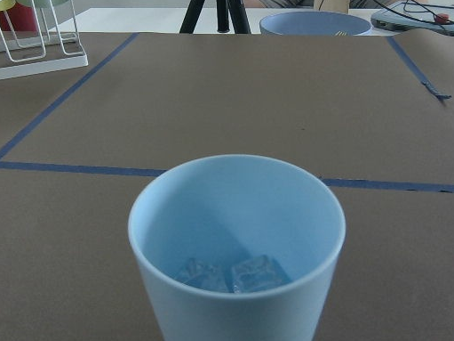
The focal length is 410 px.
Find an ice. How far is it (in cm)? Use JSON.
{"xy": [257, 274], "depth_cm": 18.3}
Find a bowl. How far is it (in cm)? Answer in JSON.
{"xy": [314, 21], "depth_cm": 81.5}
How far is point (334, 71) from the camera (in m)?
0.51
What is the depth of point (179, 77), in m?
0.50
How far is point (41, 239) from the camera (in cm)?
26.3
